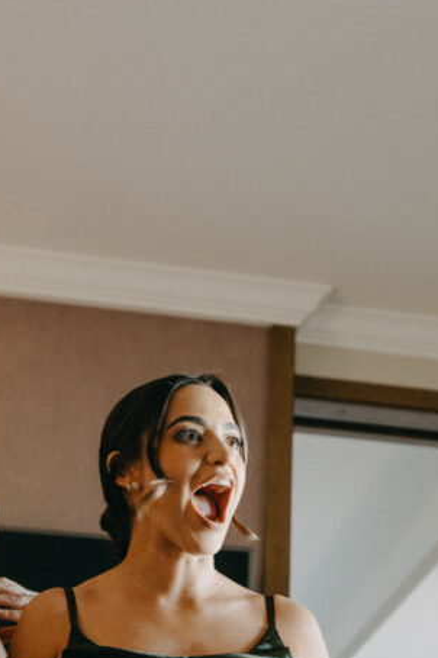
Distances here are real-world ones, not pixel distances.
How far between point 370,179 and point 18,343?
1.21 m

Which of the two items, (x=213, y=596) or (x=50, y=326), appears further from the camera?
(x=50, y=326)

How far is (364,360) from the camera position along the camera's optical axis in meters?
4.24

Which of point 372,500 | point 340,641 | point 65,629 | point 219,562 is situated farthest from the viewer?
point 340,641

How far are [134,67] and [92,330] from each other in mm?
1048

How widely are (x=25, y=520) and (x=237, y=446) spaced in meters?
1.92

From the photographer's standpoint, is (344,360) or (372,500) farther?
(372,500)

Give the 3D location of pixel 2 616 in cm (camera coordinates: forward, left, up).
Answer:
(190, 33, -43)

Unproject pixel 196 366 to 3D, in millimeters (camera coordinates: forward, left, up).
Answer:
(4005, 71, -121)

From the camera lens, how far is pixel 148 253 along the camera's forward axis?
3992mm

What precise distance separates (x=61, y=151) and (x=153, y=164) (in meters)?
0.25

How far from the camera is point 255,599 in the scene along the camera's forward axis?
1825mm

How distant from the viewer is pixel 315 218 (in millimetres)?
3764

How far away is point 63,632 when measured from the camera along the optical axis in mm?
1714

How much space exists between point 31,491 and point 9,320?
1.88 feet

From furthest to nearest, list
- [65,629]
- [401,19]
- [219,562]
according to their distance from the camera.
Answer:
[219,562]
[401,19]
[65,629]

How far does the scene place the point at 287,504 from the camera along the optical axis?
384 centimetres

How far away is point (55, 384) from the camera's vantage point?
3.93m

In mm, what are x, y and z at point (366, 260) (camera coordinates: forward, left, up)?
(3949, -457, 209)

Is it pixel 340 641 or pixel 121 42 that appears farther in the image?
pixel 340 641

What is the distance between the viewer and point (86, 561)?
360 cm

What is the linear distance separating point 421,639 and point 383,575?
1.07 meters

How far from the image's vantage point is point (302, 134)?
342 centimetres
